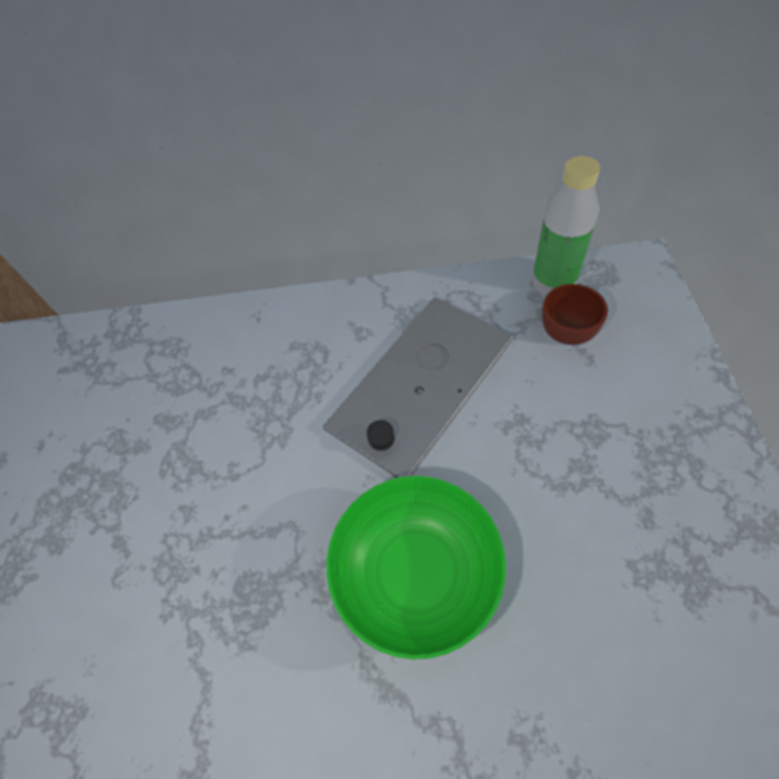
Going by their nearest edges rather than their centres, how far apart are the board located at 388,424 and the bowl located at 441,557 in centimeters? 2 centimeters
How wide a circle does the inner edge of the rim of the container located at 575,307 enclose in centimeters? 6 centimeters
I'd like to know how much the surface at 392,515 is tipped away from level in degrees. 39 degrees
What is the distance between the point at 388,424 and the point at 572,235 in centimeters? 25 centimeters
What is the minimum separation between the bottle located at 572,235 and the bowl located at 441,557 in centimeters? 26 centimeters
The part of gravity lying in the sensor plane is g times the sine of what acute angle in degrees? 32 degrees
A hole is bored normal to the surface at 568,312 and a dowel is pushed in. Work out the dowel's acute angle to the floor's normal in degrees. 0 degrees
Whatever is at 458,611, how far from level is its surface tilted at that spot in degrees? 37 degrees
